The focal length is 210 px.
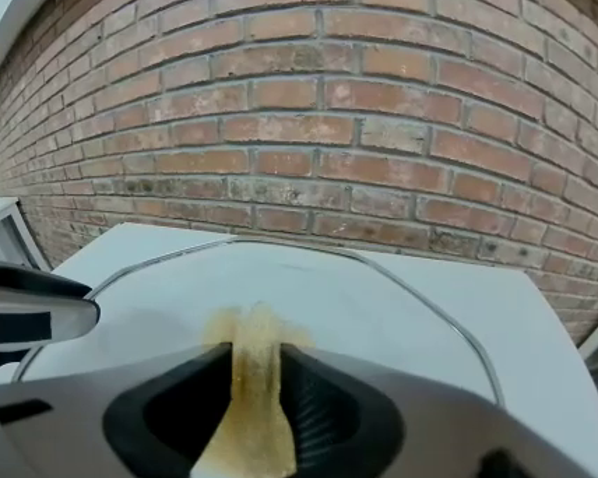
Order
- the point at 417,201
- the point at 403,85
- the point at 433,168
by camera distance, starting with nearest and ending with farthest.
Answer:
the point at 403,85, the point at 433,168, the point at 417,201

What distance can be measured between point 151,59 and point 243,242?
427 millimetres

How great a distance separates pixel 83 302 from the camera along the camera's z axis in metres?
0.093

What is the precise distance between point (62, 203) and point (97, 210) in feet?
0.916

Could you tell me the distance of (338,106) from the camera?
1.047 ft

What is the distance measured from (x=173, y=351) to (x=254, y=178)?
0.333 m

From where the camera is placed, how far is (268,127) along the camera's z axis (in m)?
0.348

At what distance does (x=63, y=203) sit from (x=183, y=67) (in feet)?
2.559

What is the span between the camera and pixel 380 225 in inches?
16.40

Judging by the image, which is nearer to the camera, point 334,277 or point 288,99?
point 334,277

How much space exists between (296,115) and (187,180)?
272mm

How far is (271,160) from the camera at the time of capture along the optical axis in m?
0.377

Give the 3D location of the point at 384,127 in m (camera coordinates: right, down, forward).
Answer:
(0.147, -0.181, 0.327)

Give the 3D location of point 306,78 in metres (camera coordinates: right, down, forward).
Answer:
(0.023, -0.259, 0.301)

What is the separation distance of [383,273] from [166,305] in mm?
273

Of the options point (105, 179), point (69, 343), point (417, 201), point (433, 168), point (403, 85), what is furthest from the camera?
point (105, 179)

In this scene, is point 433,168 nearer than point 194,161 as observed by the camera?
Yes

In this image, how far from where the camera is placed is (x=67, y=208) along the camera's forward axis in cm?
52.8

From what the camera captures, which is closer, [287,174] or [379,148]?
[379,148]

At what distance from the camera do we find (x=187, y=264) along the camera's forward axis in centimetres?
26.2

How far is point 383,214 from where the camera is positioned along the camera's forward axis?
40.4 centimetres

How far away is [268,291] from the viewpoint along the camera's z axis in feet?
0.774

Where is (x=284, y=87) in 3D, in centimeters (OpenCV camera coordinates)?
(-1.5, -25.3, 31.1)
